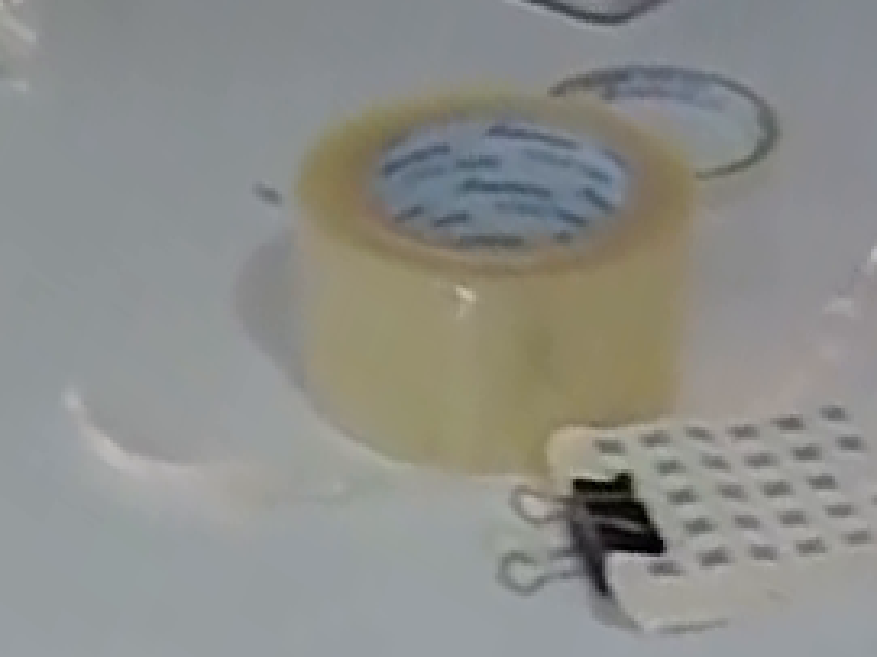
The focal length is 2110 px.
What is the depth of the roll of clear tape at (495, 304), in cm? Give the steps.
Opposite edges: (295, 281), (687, 281)
Physical span ~ 11.3 cm
Span in the image = 687 - 295 = 392 px
Distance = focal length * physical span / span in the image = 2110 * 11.3 / 392 = 60.8 cm
